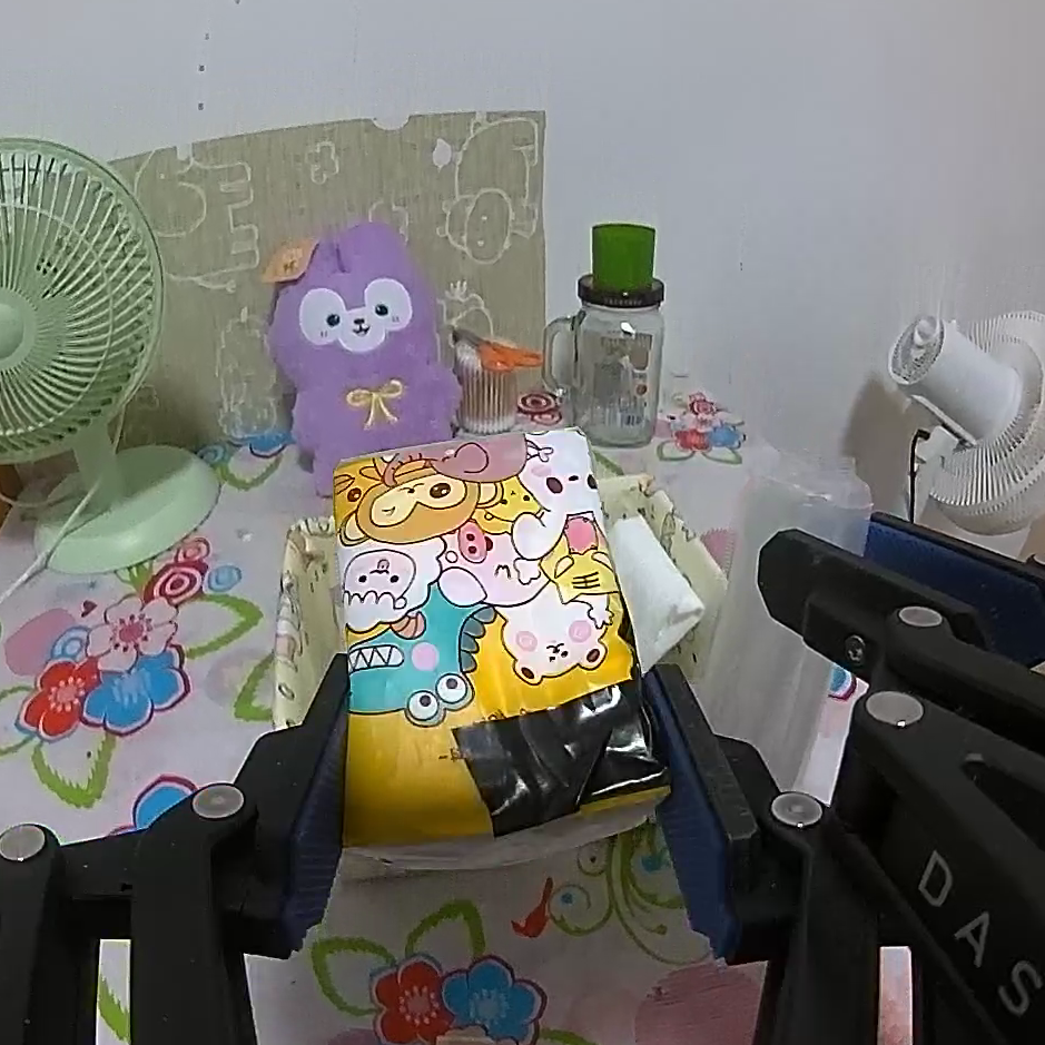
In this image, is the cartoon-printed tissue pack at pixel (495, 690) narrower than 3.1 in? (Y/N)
Y
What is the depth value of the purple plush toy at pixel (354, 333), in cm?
about 50.8 cm
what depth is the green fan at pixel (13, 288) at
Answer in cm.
about 30.4 cm
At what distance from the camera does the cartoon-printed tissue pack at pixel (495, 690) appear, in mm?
about 101 mm
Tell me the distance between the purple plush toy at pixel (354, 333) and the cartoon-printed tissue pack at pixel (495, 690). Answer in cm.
about 45.0 cm
